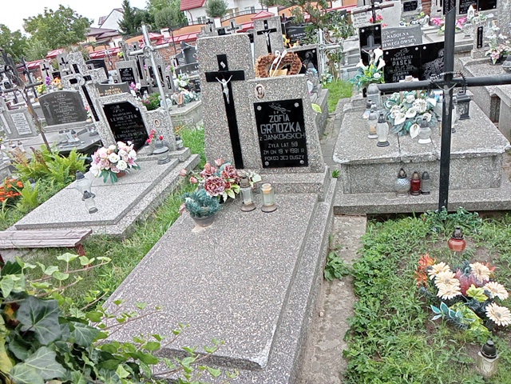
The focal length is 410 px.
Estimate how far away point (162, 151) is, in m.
4.083
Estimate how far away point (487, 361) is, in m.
1.610
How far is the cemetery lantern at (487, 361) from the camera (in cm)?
164.8
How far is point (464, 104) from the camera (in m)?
3.293
